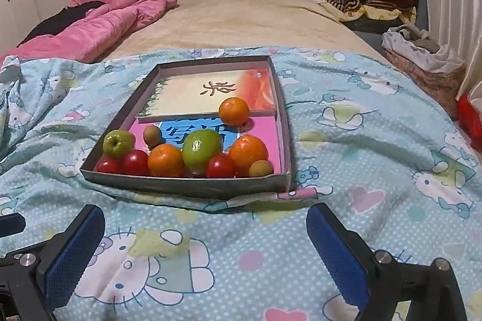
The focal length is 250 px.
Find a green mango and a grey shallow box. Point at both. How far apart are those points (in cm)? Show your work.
Green mango: at (202, 148), depth ≈ 24.1 cm
Grey shallow box: at (185, 186), depth ≈ 22.6 cm
Difference in the image plane ≈ 3.8 cm
Depth difference = 24.1 − 22.6 = 1.5 cm
Total distance = √(difference in the image plane² + depth difference²) = √(3.8² + 1.5²) = 4.1 cm
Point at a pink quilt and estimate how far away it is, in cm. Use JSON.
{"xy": [113, 14], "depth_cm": 84.6}
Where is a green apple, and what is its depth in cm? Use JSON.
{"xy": [117, 143], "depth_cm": 26.7}
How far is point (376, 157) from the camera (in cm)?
24.1
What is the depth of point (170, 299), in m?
0.16
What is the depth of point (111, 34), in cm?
76.1
